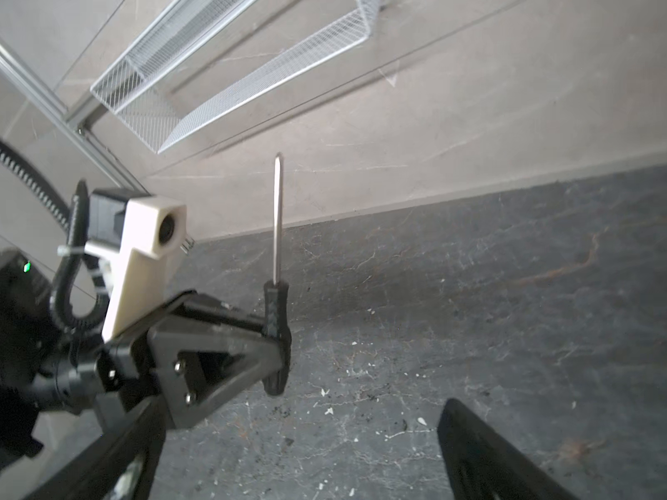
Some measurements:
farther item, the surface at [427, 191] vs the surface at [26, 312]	the surface at [427, 191]
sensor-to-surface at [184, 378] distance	15.3 cm
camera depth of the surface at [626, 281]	32.8 cm
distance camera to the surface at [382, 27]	38.6 cm
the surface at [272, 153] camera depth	57.1 cm
